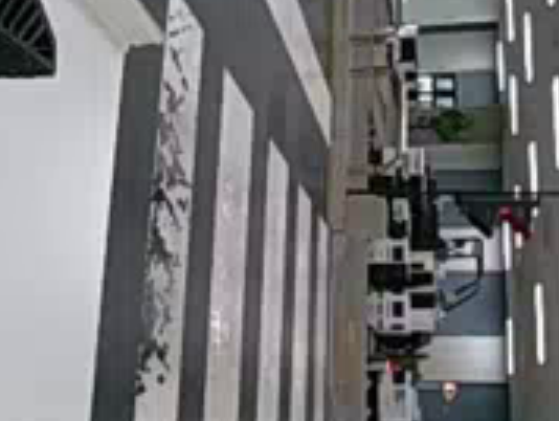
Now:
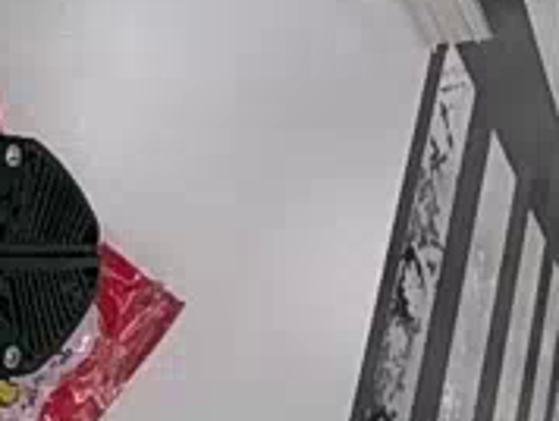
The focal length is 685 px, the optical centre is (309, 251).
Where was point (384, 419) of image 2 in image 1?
[157, 351]
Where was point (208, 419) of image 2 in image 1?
out of view
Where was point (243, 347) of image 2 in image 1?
[4, 298]
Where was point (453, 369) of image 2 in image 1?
[217, 295]
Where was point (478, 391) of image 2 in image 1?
[243, 311]
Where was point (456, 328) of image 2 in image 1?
[214, 257]
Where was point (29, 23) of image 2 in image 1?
out of view
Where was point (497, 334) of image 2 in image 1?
[254, 257]
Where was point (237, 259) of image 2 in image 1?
out of view
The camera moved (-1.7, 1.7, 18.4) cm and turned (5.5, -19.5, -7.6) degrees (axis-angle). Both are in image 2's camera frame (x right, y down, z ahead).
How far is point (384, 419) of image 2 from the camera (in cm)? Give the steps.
Match in image 1: (157, 351)
Lens distortion: small
Without the rotation = (157, 351) rotated by (-5.5, 19.5, 7.6) degrees = (376, 411)
Disparity in x = 376 − 384 = -8 px, too small to triangulate
Estimated depth ≈ 243.6 cm
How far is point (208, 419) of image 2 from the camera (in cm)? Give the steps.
Match in image 1: out of view, so can't triangulate
Estimated depth ≈ 31.6 cm
